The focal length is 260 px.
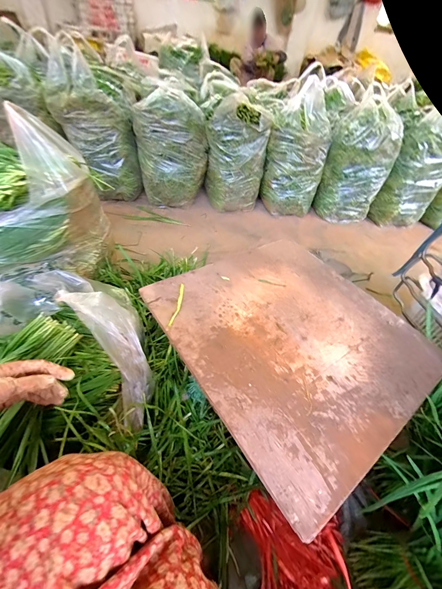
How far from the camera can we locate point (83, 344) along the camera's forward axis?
1.917 ft

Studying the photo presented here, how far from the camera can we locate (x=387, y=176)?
1.328m

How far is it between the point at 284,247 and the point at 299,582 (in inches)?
26.34

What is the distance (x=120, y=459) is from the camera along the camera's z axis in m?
0.267

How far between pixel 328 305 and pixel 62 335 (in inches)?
21.95

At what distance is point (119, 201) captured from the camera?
1.378 m

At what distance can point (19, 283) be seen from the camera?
50.7cm

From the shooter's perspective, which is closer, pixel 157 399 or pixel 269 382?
pixel 269 382

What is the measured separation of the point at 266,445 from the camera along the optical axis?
331 mm

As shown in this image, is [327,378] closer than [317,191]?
Yes

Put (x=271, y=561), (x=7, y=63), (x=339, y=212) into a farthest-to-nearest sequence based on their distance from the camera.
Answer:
1. (x=339, y=212)
2. (x=7, y=63)
3. (x=271, y=561)

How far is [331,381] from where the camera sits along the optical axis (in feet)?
1.335

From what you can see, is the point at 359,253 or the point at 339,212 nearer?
the point at 359,253

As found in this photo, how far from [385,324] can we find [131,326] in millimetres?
518

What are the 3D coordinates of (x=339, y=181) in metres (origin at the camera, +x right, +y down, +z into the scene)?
(0.624, -0.598, 1.351)

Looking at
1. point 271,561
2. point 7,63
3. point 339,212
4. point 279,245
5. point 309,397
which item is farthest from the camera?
point 339,212

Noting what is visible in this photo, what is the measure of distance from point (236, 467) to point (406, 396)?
1.259 ft

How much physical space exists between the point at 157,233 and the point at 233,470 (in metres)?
1.041

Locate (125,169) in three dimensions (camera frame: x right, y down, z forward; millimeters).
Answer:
(-487, -638, 1309)

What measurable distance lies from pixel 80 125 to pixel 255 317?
1206mm

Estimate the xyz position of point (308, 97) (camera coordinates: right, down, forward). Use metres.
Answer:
(0.391, -0.882, 1.143)

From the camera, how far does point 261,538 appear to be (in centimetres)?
50.0

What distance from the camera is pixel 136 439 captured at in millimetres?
498
